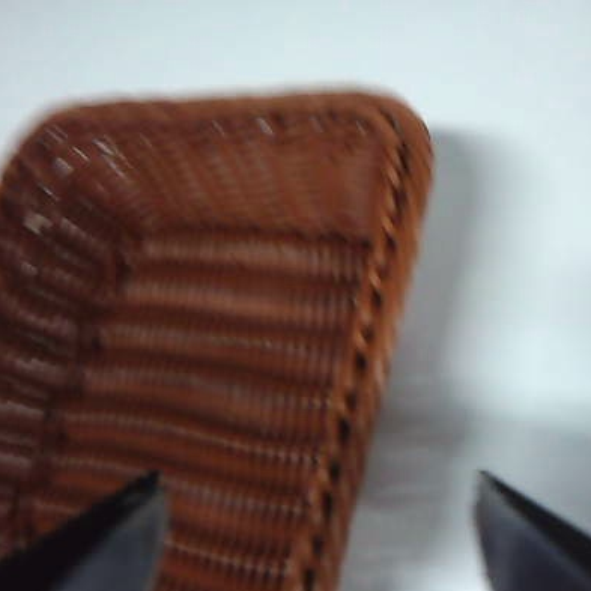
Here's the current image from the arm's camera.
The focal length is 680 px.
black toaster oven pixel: not visible
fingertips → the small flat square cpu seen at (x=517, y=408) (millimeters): small flat square cpu not visible
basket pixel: (x=220, y=346)
